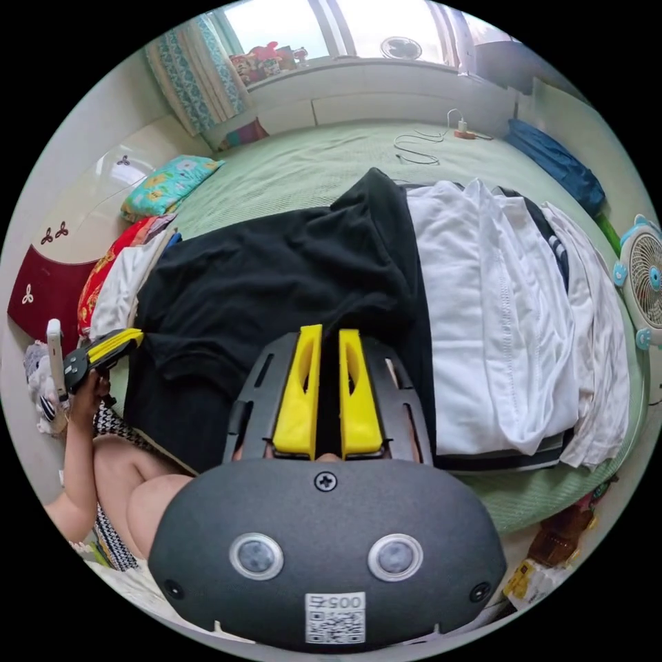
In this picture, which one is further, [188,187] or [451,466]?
[188,187]

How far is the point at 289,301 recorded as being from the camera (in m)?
0.224

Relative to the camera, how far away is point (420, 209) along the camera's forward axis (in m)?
0.175

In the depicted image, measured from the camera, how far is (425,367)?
0.134 meters

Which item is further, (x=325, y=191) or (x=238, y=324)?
(x=325, y=191)

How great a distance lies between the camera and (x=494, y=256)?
13.7 cm

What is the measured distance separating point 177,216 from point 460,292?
36.49 inches

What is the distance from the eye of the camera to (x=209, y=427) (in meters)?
0.196

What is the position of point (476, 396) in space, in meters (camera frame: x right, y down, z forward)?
(0.105, 0.044, 0.114)

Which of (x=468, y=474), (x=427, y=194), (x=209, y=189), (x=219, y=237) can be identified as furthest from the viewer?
(x=209, y=189)

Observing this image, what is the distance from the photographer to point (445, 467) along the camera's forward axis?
0.121 m

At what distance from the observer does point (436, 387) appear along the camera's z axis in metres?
0.131

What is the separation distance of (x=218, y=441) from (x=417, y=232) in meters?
0.323

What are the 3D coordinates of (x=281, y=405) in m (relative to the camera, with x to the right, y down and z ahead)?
(-0.021, 0.027, 0.071)

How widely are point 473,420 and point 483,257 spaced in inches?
5.68

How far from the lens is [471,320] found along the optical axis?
0.448 ft

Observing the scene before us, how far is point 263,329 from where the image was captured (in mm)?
223

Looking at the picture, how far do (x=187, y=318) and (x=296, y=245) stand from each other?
209 millimetres

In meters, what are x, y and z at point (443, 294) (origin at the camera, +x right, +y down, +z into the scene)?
(0.096, -0.036, 0.149)

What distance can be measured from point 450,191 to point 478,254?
0.305 feet

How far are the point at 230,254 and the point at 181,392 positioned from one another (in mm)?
236

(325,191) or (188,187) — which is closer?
(325,191)

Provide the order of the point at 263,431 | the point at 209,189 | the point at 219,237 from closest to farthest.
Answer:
the point at 263,431 < the point at 219,237 < the point at 209,189
